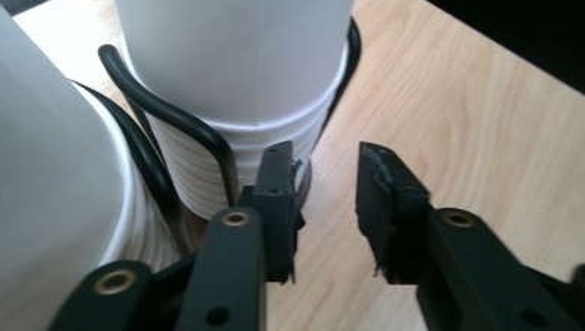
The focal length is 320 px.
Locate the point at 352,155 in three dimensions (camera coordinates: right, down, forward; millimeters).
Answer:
(49, -9, 264)

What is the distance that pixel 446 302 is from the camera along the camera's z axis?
0.070 metres

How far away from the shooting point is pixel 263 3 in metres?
0.080

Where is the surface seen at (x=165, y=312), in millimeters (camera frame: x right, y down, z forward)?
(-24, 28, 61)

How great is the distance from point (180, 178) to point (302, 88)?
91 millimetres

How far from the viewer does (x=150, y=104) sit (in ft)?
0.340

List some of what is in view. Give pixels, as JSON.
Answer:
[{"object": "black cable", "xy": [171, 116]}]

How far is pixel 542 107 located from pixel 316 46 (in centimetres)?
33.6

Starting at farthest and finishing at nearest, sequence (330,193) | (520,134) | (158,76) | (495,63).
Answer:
(495,63), (520,134), (330,193), (158,76)

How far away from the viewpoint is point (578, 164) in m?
0.295

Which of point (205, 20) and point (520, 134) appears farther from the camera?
point (520, 134)

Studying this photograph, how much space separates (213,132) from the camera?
0.354 ft

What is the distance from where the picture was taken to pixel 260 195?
7.6cm

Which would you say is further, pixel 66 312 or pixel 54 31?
pixel 54 31

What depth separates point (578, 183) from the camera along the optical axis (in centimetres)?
28.5

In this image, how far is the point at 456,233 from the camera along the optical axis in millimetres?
66

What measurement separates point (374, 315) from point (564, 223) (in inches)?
7.36

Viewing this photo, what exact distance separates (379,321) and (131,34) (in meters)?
0.206
